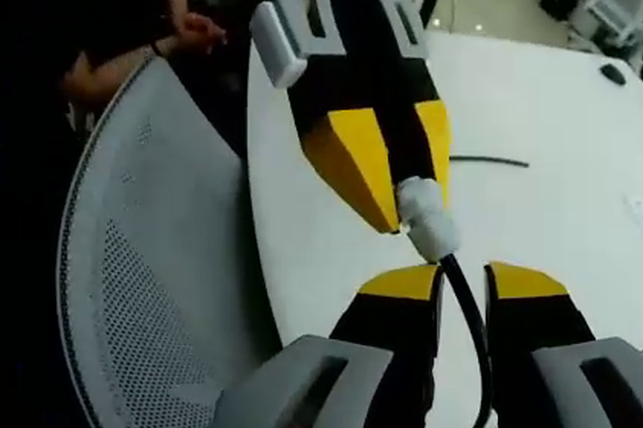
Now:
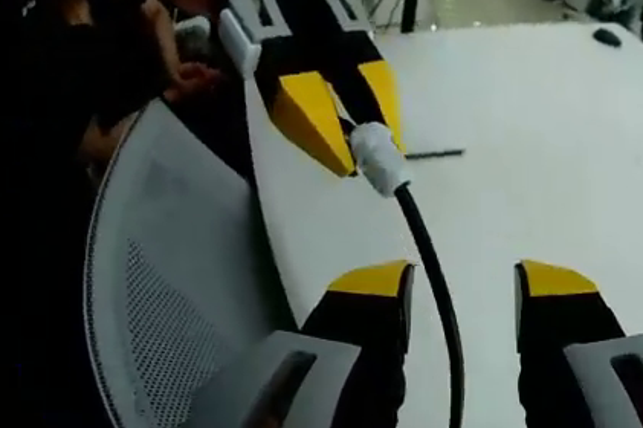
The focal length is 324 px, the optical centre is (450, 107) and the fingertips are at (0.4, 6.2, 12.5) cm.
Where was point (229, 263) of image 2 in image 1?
[212, 246]
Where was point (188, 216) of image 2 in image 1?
[175, 190]
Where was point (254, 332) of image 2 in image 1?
[233, 325]
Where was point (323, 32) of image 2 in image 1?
[379, 55]
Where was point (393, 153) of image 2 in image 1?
[442, 216]
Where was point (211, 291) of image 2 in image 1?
[191, 276]
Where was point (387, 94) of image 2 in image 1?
[440, 142]
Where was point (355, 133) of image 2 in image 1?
[405, 188]
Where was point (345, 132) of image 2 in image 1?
[394, 183]
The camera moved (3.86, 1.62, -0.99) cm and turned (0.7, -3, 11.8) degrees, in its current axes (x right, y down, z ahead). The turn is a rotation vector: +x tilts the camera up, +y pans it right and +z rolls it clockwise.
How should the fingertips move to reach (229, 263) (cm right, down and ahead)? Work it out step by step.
In image 1: (212, 246)
Lens distortion: too large to triangulate
Estimated depth ≈ 23.0 cm
Right of the camera ≈ -21.2 cm
Down from the camera ≈ 15.0 cm
Offset = (right, down, depth) - fingertips = (-21.2, 15.0, 23.0) - (0.4, 6.2, 12.5) = (-21.6, 8.8, 10.5) cm
Between the fingers? no
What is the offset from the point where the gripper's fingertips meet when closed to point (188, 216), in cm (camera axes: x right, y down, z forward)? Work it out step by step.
In image 1: (175, 190)
Lens distortion: too large to triangulate
Estimated depth ≈ 20.7 cm
Right of the camera ≈ -23.6 cm
Down from the camera ≈ 9.8 cm
Offset = (right, down, depth) - fingertips = (-23.6, 9.8, 20.7) - (0.4, 6.2, 12.5) = (-24.0, 3.6, 8.2) cm
Between the fingers? no
